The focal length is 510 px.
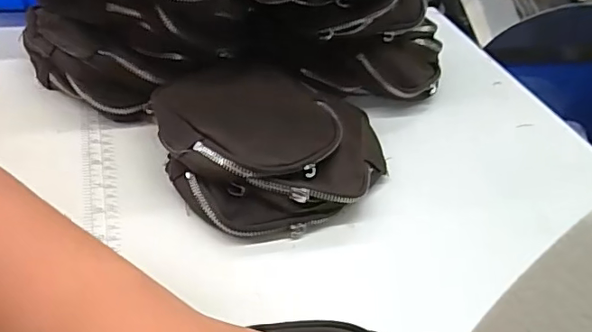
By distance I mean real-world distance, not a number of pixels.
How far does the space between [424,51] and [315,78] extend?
121 millimetres

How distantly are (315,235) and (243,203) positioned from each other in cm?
5.5

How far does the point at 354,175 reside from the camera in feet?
1.274

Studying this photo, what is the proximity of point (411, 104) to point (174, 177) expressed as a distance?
0.249 metres

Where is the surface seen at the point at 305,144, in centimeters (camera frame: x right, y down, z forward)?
(0.7, -1.6, 37.7)

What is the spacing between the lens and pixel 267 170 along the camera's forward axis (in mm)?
347

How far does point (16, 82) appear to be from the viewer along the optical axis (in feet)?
1.474

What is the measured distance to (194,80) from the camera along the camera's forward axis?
0.413m

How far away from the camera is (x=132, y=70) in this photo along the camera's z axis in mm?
406

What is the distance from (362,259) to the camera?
356mm

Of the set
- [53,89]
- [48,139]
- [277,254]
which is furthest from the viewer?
[53,89]

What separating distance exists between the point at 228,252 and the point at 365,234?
0.098 metres

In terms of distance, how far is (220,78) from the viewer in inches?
16.47

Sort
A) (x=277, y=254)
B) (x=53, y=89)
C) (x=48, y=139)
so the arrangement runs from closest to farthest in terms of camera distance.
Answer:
1. (x=277, y=254)
2. (x=48, y=139)
3. (x=53, y=89)

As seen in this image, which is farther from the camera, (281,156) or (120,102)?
(120,102)

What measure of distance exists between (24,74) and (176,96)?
162mm

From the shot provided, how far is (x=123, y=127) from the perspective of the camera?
419 mm

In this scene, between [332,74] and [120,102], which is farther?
[332,74]

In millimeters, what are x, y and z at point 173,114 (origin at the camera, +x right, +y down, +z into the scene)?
(-91, -39, 381)

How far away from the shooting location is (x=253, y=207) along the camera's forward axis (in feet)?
1.147

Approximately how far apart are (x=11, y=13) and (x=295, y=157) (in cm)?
36.6

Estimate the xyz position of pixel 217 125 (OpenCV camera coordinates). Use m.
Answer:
(-0.058, -0.029, 0.373)
